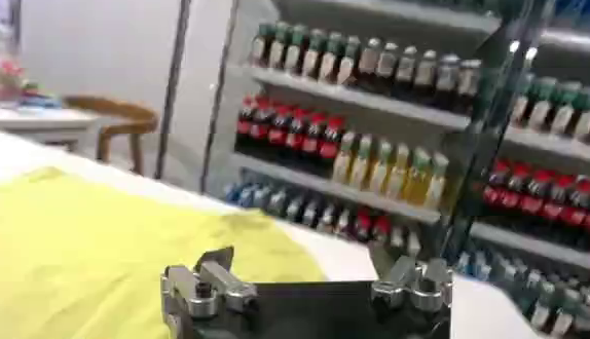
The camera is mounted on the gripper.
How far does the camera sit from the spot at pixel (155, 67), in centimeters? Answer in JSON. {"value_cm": 222.8}
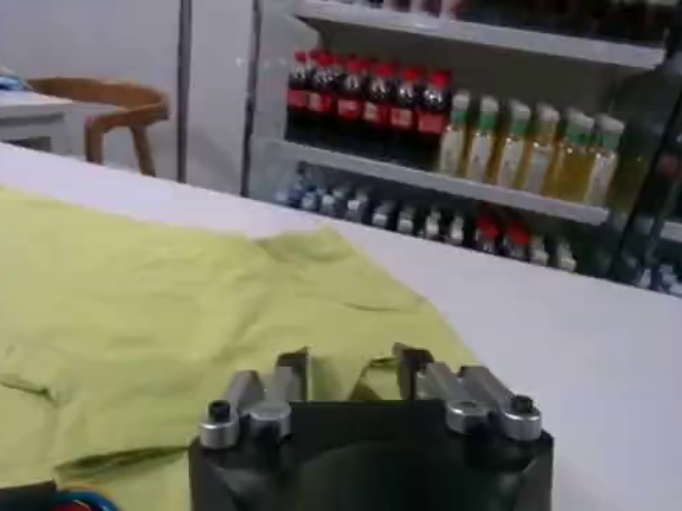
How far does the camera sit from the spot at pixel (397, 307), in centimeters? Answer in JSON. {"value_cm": 35.1}
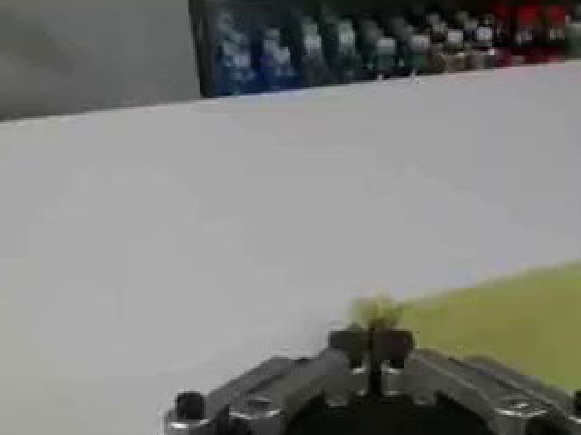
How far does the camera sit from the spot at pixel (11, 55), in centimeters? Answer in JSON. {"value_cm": 164.2}
